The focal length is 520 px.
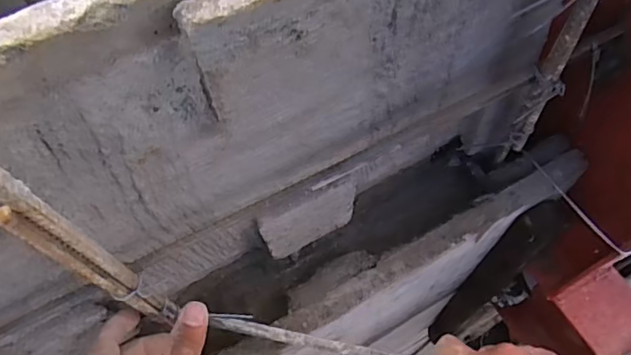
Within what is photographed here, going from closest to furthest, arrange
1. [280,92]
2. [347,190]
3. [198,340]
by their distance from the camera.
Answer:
[280,92] < [198,340] < [347,190]

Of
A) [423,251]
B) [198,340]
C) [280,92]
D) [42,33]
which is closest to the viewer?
[42,33]

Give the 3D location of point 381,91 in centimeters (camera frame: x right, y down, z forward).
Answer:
(5.2, -6.8, 40.6)

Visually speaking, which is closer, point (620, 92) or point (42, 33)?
point (42, 33)

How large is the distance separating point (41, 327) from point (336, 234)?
308 millimetres

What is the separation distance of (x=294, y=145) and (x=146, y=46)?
172mm

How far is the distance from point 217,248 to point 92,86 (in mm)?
259

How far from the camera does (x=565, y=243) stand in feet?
2.289

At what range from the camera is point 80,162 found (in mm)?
289

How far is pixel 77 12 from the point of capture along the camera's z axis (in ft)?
0.735

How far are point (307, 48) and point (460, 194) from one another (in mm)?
377

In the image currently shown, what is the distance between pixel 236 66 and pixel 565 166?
0.452 m

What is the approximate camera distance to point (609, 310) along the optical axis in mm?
707

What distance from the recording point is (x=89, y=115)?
0.870 feet

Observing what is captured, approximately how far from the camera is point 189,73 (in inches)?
11.04

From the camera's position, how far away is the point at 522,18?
42.8 cm

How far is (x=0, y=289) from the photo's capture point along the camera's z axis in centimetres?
35.6

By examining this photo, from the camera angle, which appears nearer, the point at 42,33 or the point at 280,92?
the point at 42,33

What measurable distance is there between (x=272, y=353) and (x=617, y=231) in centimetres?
45.2

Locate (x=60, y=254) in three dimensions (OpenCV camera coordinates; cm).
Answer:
(-14.0, 4.2, 28.3)

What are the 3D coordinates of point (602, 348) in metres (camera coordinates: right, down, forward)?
(0.378, 0.225, 0.684)

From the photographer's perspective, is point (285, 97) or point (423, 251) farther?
point (423, 251)

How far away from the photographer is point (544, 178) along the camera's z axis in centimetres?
57.2
